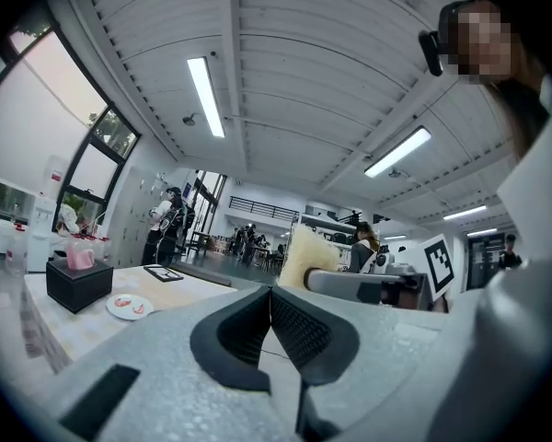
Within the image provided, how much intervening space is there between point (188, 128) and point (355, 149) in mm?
3153

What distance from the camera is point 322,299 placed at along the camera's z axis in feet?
0.268

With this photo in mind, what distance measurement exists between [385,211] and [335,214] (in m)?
1.848

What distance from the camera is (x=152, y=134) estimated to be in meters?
2.051

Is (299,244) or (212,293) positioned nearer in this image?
(299,244)

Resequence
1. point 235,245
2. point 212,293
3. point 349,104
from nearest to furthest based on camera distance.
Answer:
point 212,293
point 349,104
point 235,245

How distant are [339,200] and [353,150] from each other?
1.692m

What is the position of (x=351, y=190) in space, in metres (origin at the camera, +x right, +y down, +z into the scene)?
(2.054, -0.829, 3.474)

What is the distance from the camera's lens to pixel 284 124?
186.5 cm

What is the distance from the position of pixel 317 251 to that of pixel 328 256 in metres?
0.015

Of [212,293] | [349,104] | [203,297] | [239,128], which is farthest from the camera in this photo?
[239,128]

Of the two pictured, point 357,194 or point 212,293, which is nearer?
point 212,293

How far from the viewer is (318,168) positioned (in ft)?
9.491

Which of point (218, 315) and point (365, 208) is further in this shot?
point (365, 208)

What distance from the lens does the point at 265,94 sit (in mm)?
1474

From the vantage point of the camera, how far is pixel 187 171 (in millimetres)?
3743

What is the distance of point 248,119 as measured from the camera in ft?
5.690

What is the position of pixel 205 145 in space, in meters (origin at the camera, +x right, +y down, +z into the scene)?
(-1.605, -1.754, 2.740)

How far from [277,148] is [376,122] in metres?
1.769

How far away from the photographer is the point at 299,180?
3.521 meters

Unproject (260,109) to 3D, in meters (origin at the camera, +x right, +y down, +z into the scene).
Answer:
(-0.210, -1.661, 1.723)

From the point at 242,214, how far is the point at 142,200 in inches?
138.52

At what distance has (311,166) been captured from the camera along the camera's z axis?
2889mm
